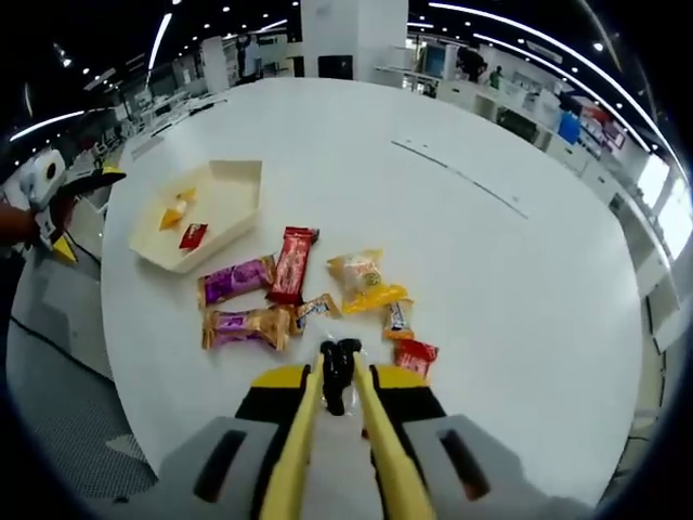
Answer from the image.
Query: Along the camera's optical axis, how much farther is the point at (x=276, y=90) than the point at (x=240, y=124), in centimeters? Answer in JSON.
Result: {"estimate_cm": 30.5}
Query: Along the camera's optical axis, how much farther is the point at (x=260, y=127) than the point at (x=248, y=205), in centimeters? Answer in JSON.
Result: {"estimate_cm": 19.9}
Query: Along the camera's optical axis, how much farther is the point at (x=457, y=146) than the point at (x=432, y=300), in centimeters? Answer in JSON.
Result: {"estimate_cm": 20.7}
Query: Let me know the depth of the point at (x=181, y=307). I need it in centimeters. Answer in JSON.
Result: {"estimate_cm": 19.2}
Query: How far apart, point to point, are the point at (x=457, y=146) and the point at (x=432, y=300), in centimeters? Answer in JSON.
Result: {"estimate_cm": 39.7}
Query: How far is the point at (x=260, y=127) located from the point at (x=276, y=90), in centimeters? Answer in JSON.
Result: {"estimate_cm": 60.4}
